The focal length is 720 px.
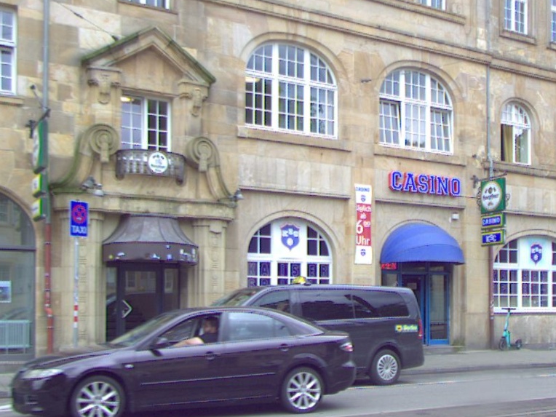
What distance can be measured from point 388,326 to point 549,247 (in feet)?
41.7

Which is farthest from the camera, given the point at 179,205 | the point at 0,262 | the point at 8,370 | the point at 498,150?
the point at 498,150

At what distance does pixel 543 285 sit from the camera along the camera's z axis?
23125 mm

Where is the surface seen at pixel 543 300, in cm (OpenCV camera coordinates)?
(869, 289, 2302)

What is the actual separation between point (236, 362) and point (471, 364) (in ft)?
30.9

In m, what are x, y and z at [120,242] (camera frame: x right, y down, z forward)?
(-3.31, 0.71, 15.22)

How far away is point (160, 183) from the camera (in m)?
16.5

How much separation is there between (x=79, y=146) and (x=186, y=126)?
2551 millimetres

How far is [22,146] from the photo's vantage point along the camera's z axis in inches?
607

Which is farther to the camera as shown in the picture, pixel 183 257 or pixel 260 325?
pixel 183 257

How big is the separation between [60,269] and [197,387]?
7.39 meters

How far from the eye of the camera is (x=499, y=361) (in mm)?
17302

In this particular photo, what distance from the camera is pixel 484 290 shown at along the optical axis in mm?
21230

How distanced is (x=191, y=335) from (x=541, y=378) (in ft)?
22.9

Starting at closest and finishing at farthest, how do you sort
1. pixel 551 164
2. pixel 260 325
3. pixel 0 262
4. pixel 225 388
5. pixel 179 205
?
1. pixel 225 388
2. pixel 260 325
3. pixel 179 205
4. pixel 0 262
5. pixel 551 164

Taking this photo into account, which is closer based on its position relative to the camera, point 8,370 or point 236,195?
point 8,370

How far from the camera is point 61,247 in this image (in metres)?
15.4

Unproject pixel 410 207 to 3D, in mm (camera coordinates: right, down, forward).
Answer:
(3781, -25, 20366)

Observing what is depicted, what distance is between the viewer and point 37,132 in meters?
14.3

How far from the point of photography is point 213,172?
1699cm

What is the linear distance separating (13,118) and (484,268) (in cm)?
1355

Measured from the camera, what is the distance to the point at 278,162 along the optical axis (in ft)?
60.1
